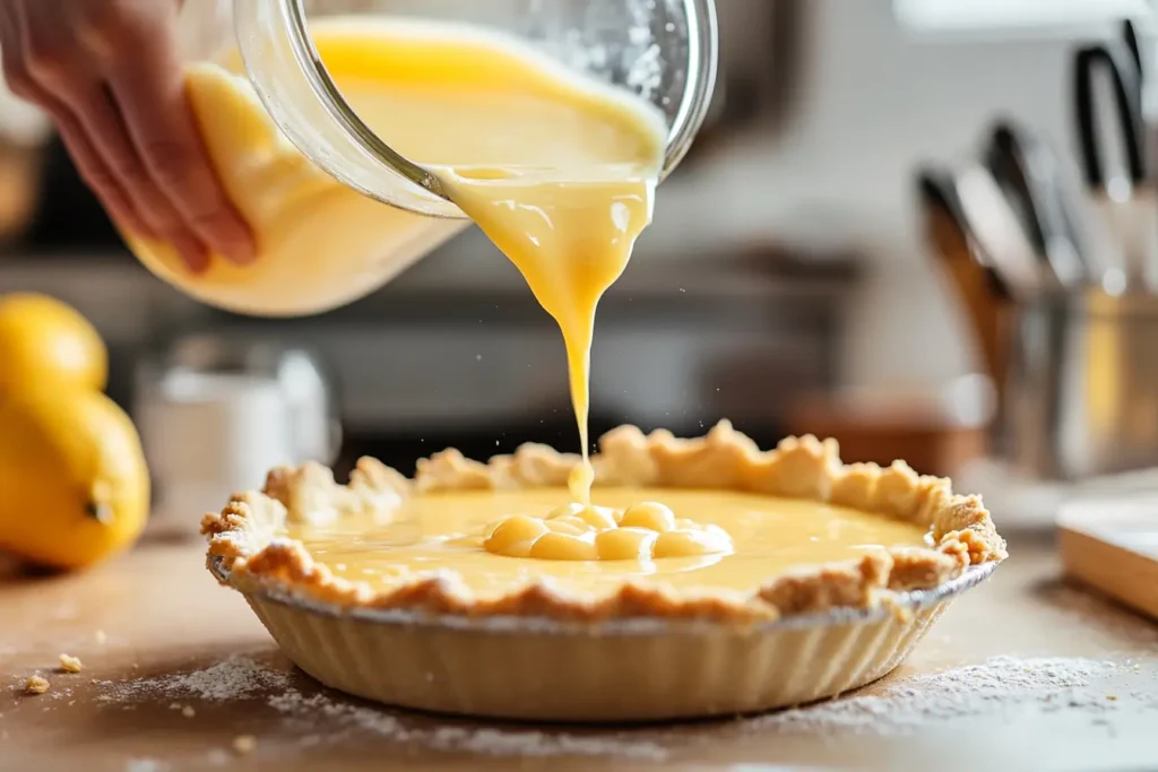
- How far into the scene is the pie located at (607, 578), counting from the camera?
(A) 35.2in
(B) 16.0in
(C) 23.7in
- (C)
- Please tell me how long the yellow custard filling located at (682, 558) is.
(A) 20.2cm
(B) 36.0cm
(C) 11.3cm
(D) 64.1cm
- (A)
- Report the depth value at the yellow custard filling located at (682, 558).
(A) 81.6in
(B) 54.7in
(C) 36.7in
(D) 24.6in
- (D)
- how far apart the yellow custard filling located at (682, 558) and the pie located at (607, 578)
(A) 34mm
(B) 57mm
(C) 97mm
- (A)
